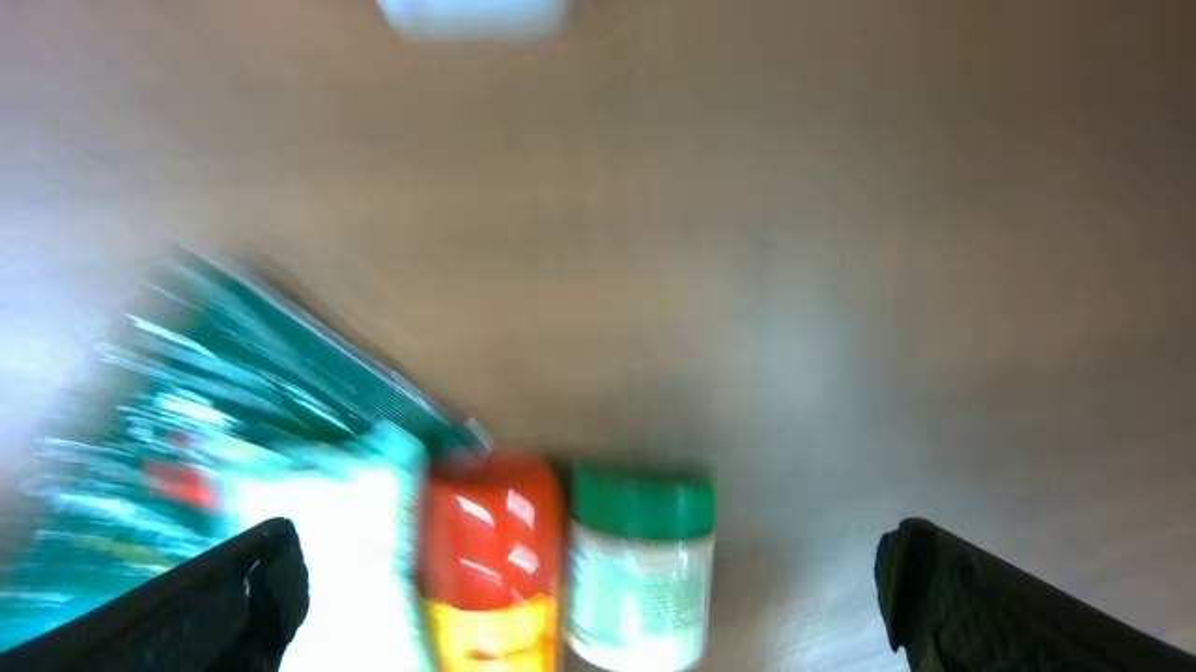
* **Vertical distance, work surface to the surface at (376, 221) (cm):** 0.0
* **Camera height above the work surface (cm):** 29.6
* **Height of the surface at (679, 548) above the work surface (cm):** 6.3
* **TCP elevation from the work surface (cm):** 20.5
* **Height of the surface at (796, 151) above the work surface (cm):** 0.0
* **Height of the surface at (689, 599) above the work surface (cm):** 6.5
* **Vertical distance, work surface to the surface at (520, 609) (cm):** 5.6
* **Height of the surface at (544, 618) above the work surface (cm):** 4.9
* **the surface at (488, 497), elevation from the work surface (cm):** 5.1
